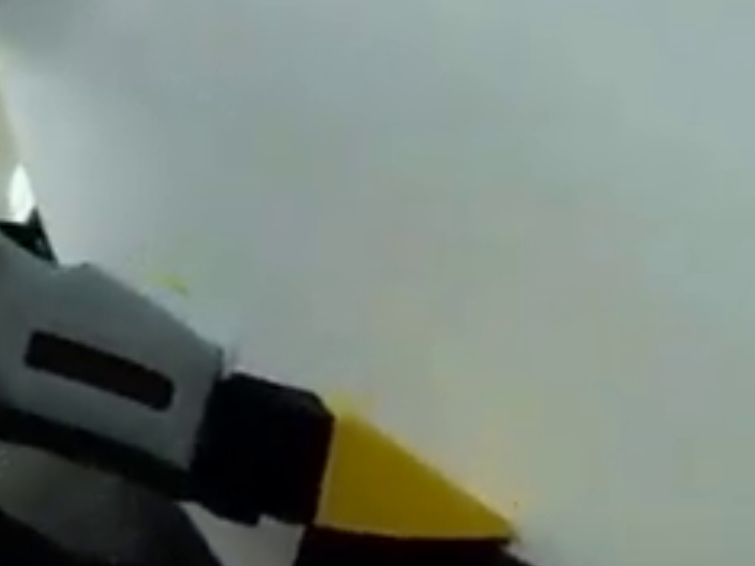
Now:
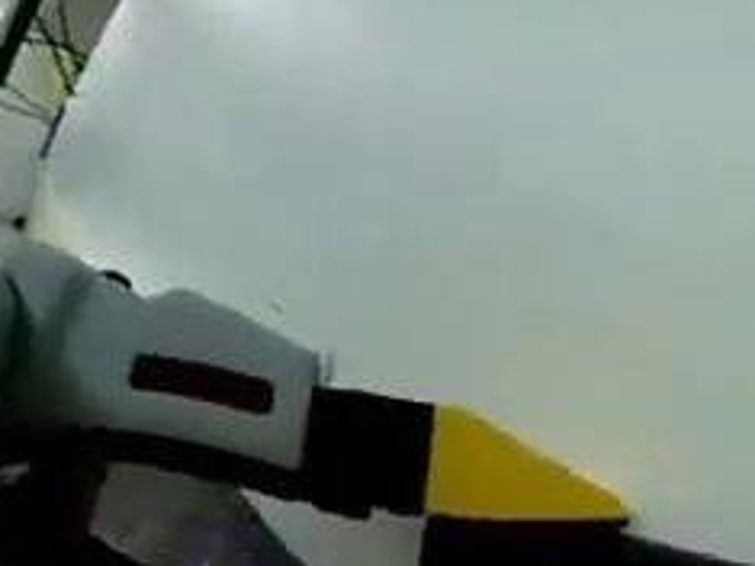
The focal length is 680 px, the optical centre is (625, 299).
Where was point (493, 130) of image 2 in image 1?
[449, 89]
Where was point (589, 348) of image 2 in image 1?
[502, 346]
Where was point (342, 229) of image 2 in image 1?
[278, 155]
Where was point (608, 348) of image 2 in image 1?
[520, 350]
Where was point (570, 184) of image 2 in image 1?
[515, 170]
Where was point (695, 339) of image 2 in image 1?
[608, 363]
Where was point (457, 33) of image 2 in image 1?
out of view
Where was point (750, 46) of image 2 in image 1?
[730, 71]
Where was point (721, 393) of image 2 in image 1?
[622, 423]
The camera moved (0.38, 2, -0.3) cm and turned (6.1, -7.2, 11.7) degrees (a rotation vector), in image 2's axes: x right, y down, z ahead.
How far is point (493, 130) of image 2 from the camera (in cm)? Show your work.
Same point in image 1: (449, 89)
Lens distortion: too large to triangulate
Depth by eye ~ 19.8 cm
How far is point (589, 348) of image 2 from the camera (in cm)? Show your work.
Same point in image 1: (502, 346)
Lens distortion: small
Without the rotation = (502, 346) rotated by (-6.1, 7.2, -11.7) degrees = (606, 433)
Disparity in y = 433 - 348 = 85 px
Pixels from centre = 433 - 299 = 134 px
Depth = (focal length * move down - pixels from centre * move ahead) / disparity = (680 * 2 - 134 * (-0.3)) / 85 = (1360 - (-40.2)) / 85 = 1400.2 / 85 = 16.5 cm
